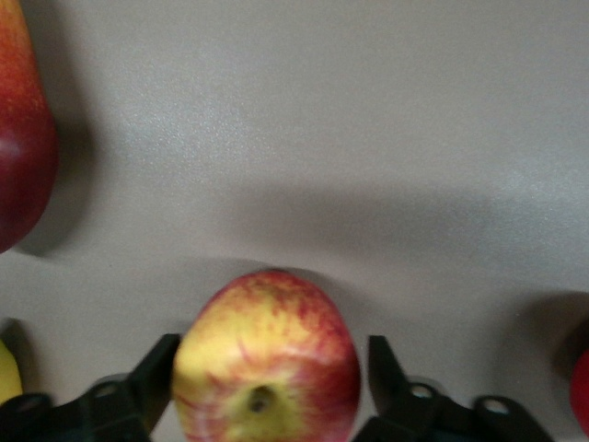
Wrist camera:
the mango at (18, 138) sideways correction (centimetres) ... left 9.3
gap fingertips the apple at (268, 369) (centimetres) ... 5.1
the mango at (18, 138) camera distance (centimetres) ... 13.1
Wrist-cam up/down from the tool axis toward the mango at (18, 138) ... up
